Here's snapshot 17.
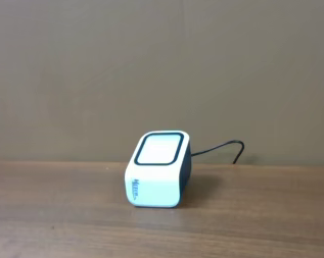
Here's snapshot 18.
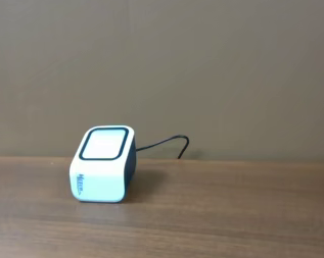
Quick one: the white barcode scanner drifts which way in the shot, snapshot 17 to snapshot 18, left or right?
Left.
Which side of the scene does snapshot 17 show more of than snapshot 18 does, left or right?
Left.
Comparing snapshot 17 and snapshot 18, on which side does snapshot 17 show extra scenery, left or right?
Left.
